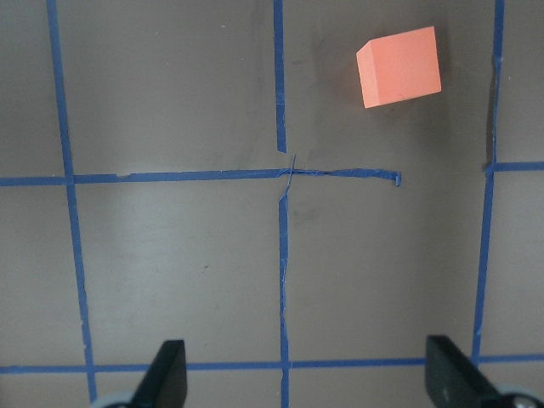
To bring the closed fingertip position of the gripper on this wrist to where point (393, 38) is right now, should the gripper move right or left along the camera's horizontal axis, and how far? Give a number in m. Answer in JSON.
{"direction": "right", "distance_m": 0.101}

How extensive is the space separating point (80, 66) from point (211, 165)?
0.177 meters

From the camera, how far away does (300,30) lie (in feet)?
1.392

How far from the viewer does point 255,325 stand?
486 millimetres

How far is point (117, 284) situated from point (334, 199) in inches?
10.98

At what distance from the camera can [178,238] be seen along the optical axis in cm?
46.6

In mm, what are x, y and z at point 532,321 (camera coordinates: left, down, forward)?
(-321, 144, 485)

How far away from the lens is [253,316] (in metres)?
0.484

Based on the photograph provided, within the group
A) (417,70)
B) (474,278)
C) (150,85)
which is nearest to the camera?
(417,70)

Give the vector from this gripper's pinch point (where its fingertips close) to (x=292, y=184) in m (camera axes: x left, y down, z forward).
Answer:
(-0.010, -0.082, 0.294)

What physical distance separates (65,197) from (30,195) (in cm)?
4.1

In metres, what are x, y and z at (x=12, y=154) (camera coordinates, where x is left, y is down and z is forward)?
(0.297, -0.058, 0.449)

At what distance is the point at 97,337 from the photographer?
489 millimetres

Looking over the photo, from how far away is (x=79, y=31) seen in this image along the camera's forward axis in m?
0.424

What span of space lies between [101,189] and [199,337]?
0.698 feet

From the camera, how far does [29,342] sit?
490mm

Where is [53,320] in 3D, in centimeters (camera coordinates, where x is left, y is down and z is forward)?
(27.1, 14.2, 48.5)

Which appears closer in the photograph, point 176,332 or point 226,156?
point 226,156

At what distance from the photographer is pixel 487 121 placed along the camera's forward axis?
44.1 cm

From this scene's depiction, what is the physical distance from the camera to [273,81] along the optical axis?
17.08 inches

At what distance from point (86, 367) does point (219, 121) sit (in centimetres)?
35.0

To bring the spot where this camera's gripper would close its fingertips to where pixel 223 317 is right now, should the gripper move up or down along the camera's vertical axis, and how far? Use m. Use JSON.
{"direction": "down", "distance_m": 0.080}

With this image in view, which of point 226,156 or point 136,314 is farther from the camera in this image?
point 136,314

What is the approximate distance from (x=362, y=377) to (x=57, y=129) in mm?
471

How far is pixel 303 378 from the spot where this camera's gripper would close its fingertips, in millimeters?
376

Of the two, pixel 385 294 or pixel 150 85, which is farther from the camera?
pixel 385 294

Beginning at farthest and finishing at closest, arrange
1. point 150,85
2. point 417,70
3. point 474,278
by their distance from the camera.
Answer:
point 474,278
point 150,85
point 417,70
